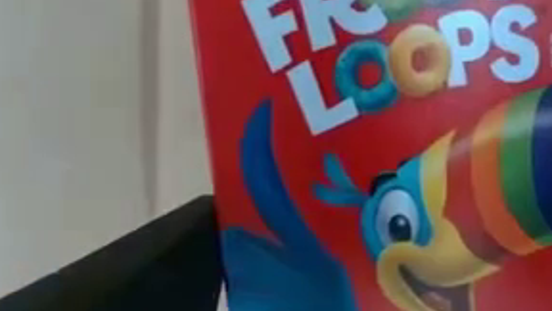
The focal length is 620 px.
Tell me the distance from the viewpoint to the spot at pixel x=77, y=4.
136 millimeters.
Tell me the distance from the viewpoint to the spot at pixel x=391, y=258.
96 millimeters.
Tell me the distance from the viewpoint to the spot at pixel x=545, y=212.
91 millimeters.
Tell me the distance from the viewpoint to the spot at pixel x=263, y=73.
90 millimeters.
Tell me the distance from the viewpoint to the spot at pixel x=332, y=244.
96 millimeters.
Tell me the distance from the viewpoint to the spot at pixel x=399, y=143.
91 millimeters.
